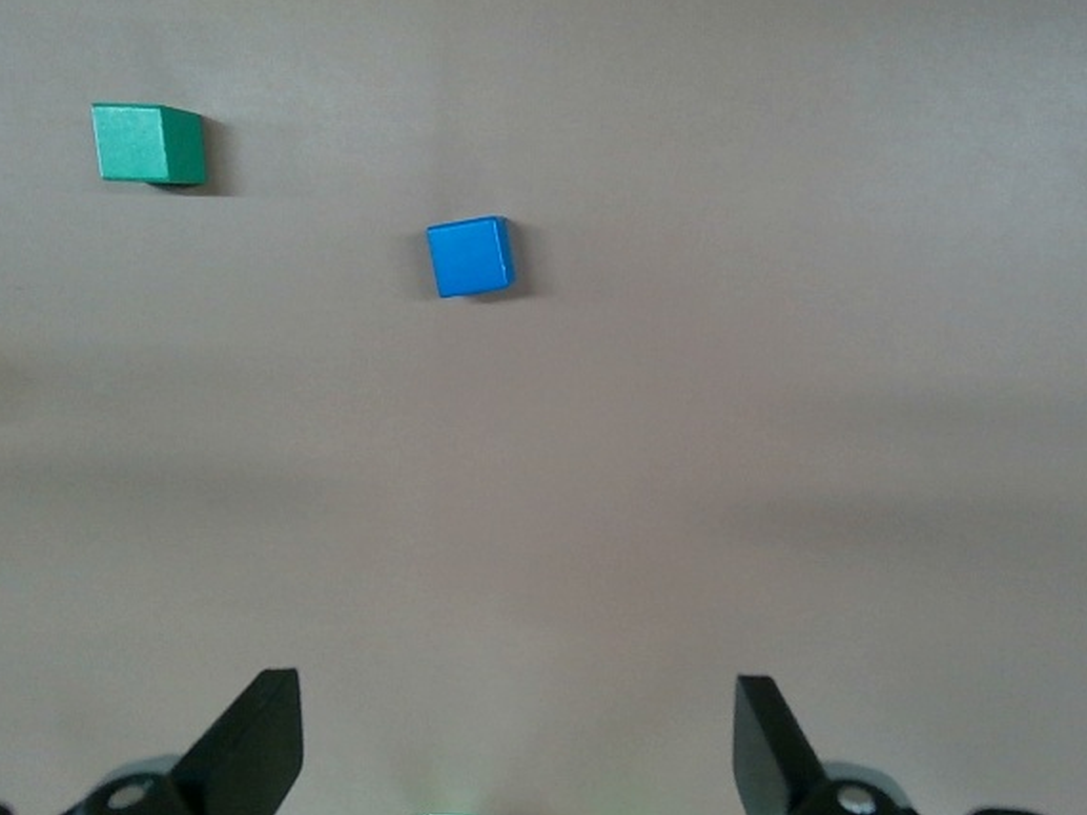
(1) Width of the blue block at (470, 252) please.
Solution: 5.5 centimeters
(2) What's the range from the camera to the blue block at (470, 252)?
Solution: 51.3 centimeters
